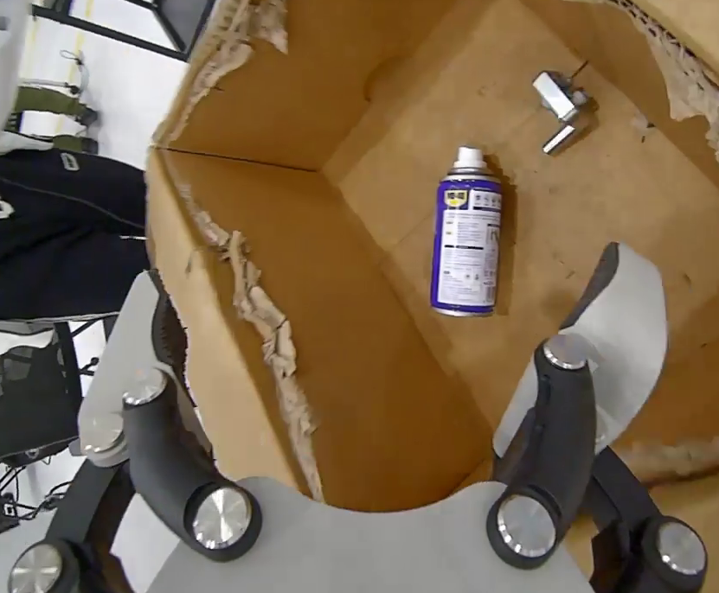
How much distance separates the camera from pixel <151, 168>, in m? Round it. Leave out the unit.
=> 0.28
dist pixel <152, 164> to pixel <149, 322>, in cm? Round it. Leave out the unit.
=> 22
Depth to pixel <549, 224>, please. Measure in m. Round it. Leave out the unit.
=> 0.27
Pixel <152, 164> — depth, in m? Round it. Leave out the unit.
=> 0.28
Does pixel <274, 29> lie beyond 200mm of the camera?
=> Yes
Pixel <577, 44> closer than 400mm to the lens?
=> Yes
